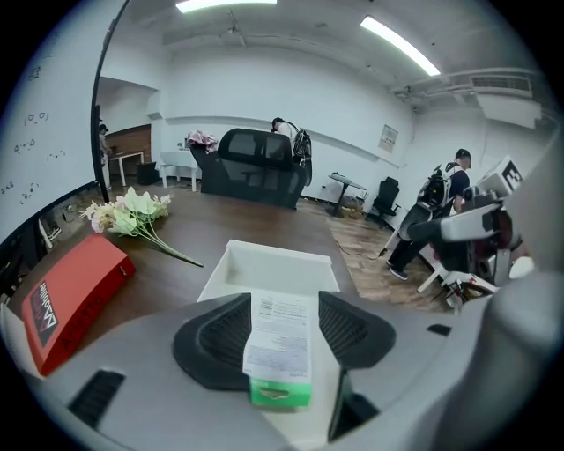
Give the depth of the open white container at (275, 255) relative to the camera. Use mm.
205 mm
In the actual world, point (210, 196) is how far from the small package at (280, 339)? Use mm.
496 mm
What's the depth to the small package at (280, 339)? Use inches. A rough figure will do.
5 in
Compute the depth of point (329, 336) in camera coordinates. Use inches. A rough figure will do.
3 in
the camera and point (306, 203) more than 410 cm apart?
no
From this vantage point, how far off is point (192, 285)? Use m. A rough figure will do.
0.18 m
